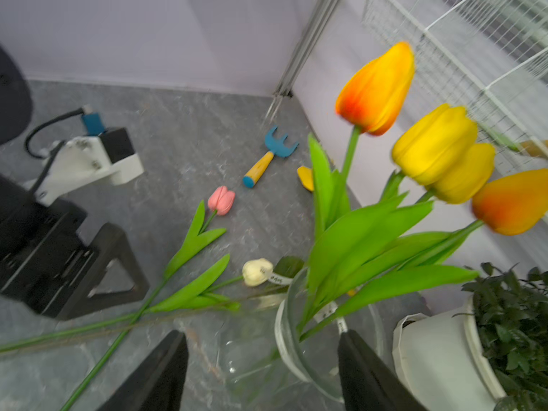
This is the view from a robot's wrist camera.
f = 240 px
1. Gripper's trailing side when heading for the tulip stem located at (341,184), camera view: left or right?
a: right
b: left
b
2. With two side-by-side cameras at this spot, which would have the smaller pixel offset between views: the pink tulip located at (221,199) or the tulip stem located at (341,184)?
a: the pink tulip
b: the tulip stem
a
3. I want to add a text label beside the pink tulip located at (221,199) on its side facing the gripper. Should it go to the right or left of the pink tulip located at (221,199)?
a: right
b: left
a
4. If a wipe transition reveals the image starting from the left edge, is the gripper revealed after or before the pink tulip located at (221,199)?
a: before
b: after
b
